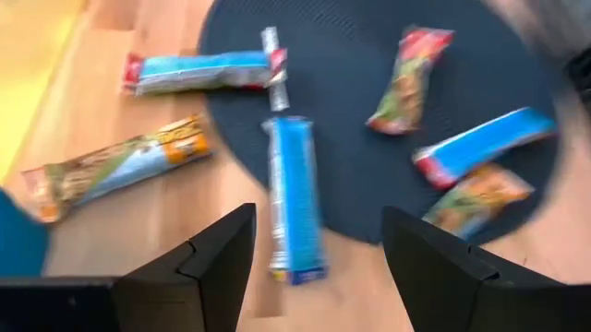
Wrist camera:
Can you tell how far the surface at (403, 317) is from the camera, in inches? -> 8.1 inches.
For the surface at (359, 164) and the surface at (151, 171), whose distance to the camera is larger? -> The surface at (359, 164).
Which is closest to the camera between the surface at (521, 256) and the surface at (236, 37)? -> The surface at (521, 256).
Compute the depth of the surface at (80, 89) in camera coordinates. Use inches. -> 9.7 inches.
